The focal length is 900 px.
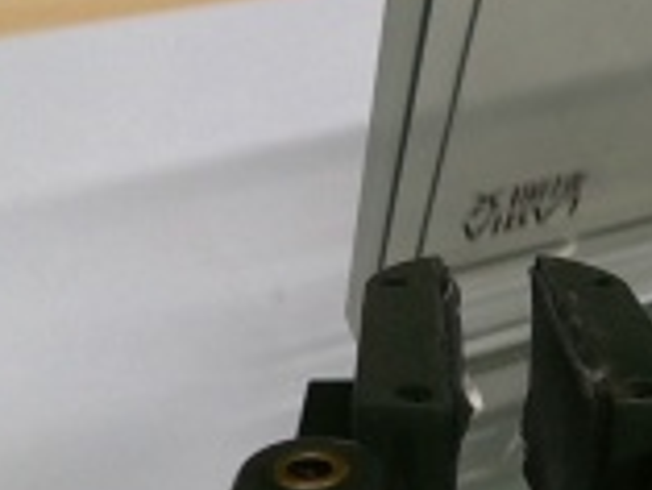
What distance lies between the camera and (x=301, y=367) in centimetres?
22.5

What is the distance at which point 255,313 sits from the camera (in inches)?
9.18

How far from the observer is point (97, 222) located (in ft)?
0.810

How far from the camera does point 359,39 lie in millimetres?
292

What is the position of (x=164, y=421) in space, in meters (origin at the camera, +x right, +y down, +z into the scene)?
(-0.038, 0.042, 0.215)

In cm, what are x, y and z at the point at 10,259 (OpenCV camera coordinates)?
(-7.9, 0.4, 23.9)

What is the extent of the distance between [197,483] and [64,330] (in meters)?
0.053

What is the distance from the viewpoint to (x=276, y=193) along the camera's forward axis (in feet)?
0.840

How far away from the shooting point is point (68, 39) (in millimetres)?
285

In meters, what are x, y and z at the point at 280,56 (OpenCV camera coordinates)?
(-0.013, -0.057, 0.286)

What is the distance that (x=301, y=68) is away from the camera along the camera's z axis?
284 mm

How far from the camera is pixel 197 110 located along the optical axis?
0.272 m

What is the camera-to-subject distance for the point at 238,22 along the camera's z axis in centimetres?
29.3
